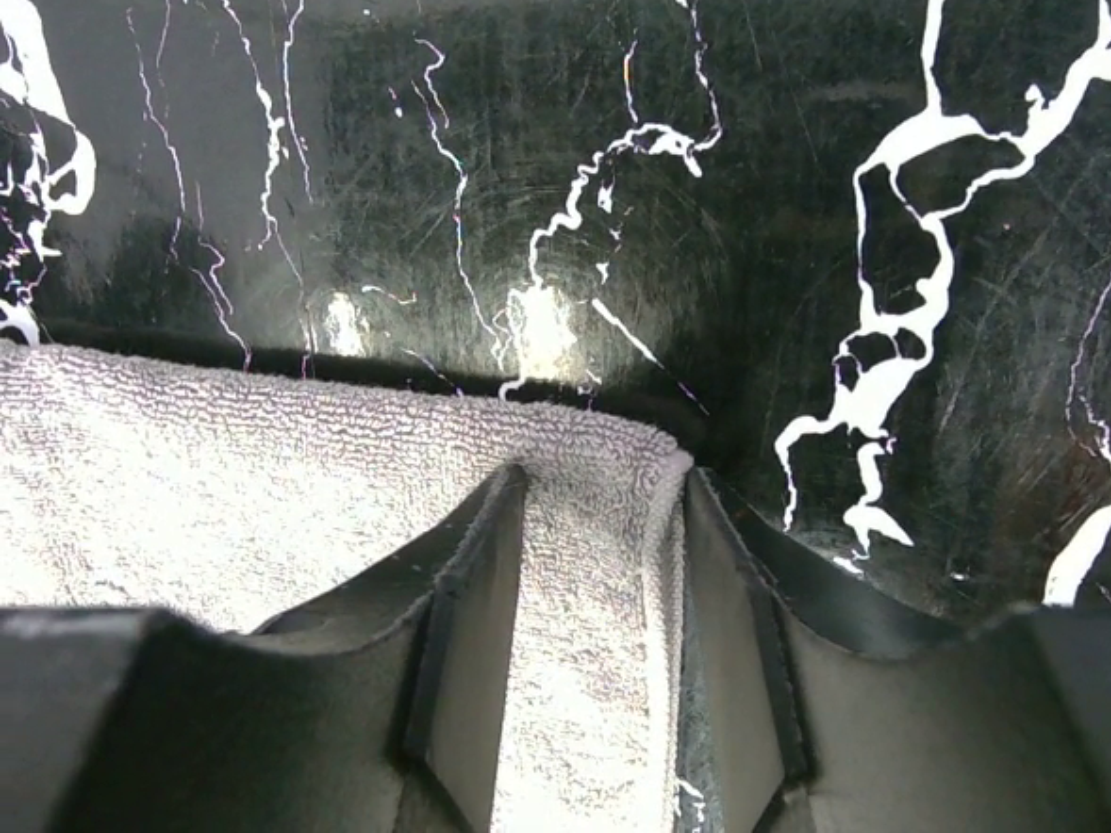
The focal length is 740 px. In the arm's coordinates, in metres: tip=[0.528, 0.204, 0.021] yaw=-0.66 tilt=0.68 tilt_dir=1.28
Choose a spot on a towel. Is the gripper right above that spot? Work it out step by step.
Towel: at (212, 494)
Spot straight below the gripper: (602, 484)
Error right in the picture ≈ -0.098 m
Error up in the picture ≈ -0.013 m
Picture right, in the arm's axes = (cos(yaw), sin(yaw)) = (cos(-0.66), sin(-0.66)) = (0.790, -0.613)
Picture up, in the arm's axes = (-sin(yaw), cos(yaw)) = (0.613, 0.790)
Move = error right * picture right + error up * picture up = -0.098 * (0.790, -0.613) + (-0.013) * (0.613, 0.790) = (-0.085, 0.050) m
New position = tip + move = (0.528, 0.204) + (-0.085, 0.050) = (0.443, 0.254) m
Distance to move = sqrt((-0.085)^2 + 0.050^2) = 0.099 m
Lined up (within 0.02 m)? 0.099 >= 0.02, so no
